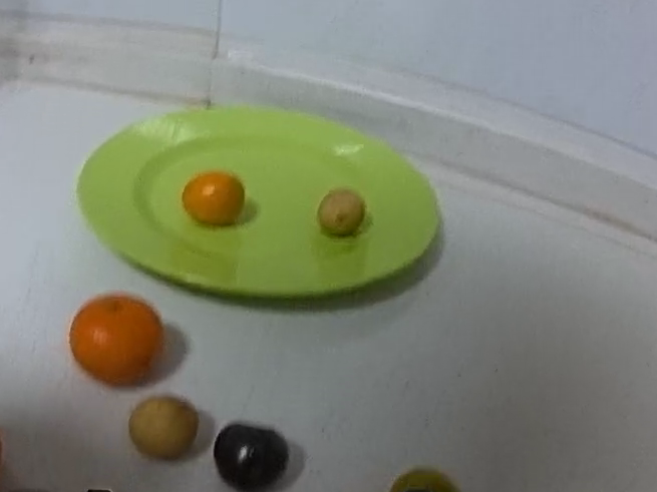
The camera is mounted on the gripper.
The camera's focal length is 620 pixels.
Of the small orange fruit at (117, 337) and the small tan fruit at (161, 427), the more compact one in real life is the small tan fruit.
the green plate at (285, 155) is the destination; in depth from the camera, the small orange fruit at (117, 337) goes farther
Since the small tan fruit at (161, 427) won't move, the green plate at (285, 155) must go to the left in the image to meet it.
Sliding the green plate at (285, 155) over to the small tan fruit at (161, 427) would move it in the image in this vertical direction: down.
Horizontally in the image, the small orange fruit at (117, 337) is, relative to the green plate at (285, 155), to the left.
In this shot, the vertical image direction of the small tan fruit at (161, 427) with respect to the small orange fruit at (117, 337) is down.
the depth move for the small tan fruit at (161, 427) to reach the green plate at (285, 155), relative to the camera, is farther
